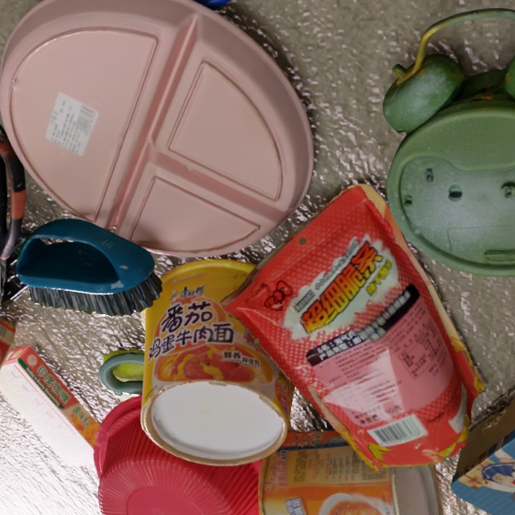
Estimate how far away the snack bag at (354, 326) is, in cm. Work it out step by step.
Edge pixels: (288, 237), (466, 440)
True size across the line of sight ≈ 19.3 cm
Apparent size = √((466 − 288)² + (440 − 237)²) = 270 px
Focal length ≈ 840 px
Depth = focal length × true size ÷ apparent size = 840 × 19.3 ÷ 270 = 60.0 cm
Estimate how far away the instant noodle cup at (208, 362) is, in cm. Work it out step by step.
Edge pixels: (218, 259), (218, 466)
True size across the line of sight ≈ 16.0 cm
Apparent size = 466 − 259 = 207 px
Depth = focal length × true size ÷ apparent size = 840 × 16.0 ÷ 207 = 64.9 cm
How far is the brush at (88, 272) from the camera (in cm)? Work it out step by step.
Edge pixels: (17, 259), (161, 282)
True size across the line of sight ≈ 11.5 cm
Apparent size = √((161 − 17)² + (282 − 259)²) = 146 px
Depth = focal length × true size ÷ apparent size = 840 × 11.5 ÷ 146 = 66.2 cm
